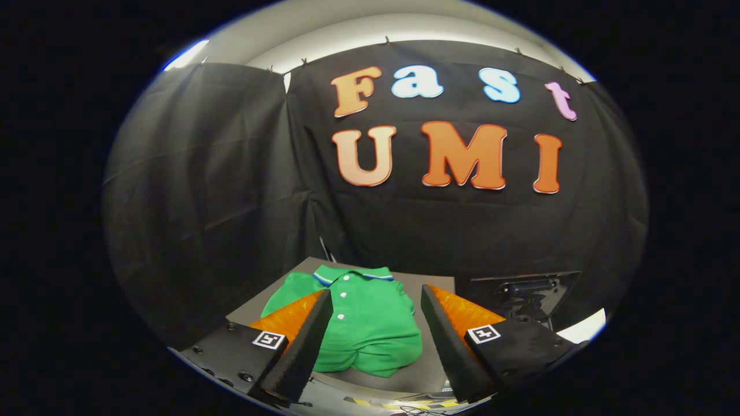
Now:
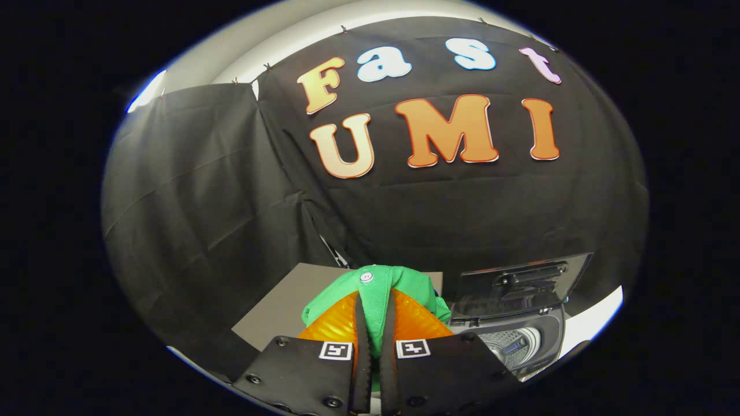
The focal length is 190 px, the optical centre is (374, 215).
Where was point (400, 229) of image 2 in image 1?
[400, 242]
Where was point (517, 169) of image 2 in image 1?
[519, 198]
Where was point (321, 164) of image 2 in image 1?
[336, 167]
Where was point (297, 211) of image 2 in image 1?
[302, 209]
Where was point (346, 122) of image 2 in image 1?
[371, 131]
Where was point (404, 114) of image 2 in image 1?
[428, 134]
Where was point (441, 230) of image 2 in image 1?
[440, 247]
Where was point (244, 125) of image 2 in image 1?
[270, 114]
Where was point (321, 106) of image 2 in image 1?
[350, 111]
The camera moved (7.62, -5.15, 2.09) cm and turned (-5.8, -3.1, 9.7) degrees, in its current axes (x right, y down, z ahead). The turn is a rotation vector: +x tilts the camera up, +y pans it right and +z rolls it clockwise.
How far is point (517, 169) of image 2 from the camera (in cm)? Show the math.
Match in image 1: (519, 198)
Lens distortion: too large to triangulate
Depth ≈ 60.2 cm
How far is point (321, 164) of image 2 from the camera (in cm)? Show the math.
Match in image 1: (336, 167)
Lens distortion: too large to triangulate
Depth ≈ 98.1 cm
